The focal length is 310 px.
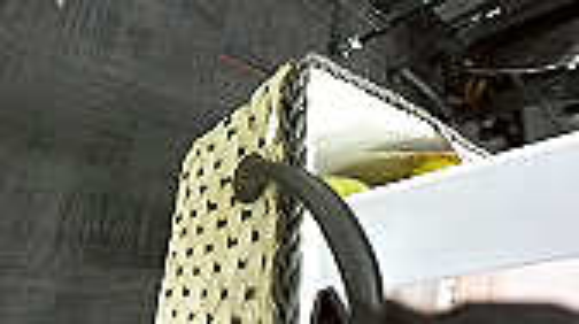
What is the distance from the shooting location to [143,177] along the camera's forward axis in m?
0.707

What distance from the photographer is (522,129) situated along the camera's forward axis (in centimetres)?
101.3

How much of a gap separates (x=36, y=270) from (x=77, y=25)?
0.503 meters

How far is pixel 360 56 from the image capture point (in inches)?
47.93

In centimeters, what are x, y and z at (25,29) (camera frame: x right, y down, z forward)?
(-50.6, -27.5, 59.7)

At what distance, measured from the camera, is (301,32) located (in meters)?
1.050

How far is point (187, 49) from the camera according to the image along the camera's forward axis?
79.8 centimetres

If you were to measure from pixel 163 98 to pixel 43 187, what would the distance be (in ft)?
1.027

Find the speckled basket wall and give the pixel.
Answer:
(225, 260)

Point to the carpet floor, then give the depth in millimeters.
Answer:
(87, 129), 646 millimeters

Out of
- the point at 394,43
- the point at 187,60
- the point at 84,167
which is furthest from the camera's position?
the point at 394,43

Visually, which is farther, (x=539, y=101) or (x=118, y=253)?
(x=539, y=101)

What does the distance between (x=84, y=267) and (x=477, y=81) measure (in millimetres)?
1838

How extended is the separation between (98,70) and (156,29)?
7.09 inches

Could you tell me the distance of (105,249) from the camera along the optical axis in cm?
64.9

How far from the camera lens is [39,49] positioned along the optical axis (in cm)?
60.8

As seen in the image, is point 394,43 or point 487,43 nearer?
point 487,43

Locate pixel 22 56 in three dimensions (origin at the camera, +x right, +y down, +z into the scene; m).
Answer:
(-0.507, -0.219, 0.590)

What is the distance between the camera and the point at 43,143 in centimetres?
59.8
